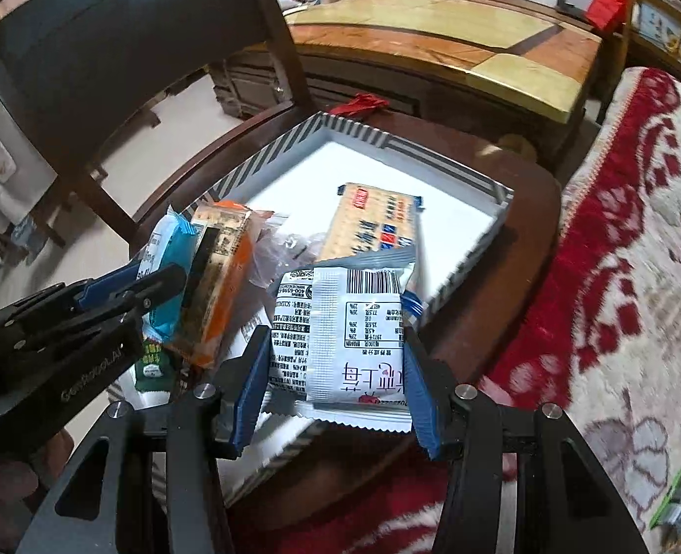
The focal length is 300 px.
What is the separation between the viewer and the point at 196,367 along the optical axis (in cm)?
19.4

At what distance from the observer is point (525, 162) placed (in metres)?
0.254

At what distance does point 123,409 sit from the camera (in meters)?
0.064

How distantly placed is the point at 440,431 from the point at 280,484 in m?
0.146

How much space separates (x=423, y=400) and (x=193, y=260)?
177 millimetres

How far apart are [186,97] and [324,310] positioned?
228.6cm

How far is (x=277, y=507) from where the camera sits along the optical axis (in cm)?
15.2

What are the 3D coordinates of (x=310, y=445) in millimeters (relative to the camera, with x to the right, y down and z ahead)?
(-19, 107, 171)

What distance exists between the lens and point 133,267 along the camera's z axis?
6.50 inches

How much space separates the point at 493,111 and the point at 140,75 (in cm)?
49.9

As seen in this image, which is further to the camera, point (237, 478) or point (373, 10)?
point (373, 10)

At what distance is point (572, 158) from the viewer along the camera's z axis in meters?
0.346

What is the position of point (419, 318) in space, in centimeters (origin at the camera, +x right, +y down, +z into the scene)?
(4.4, 2.4, 16.5)

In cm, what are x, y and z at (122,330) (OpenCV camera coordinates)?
(-8.4, 2.2, 9.4)

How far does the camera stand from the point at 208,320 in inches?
7.11

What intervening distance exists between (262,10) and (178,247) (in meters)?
0.340

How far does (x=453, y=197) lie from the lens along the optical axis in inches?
9.66

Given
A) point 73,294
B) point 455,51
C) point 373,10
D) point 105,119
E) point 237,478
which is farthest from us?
point 373,10

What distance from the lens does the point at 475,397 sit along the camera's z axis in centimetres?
7.5

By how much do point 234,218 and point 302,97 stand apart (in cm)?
29.7

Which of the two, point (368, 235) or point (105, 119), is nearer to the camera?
point (368, 235)

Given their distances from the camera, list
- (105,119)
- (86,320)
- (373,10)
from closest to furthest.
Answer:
1. (86,320)
2. (105,119)
3. (373,10)

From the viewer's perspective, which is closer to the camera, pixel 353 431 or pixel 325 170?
pixel 353 431
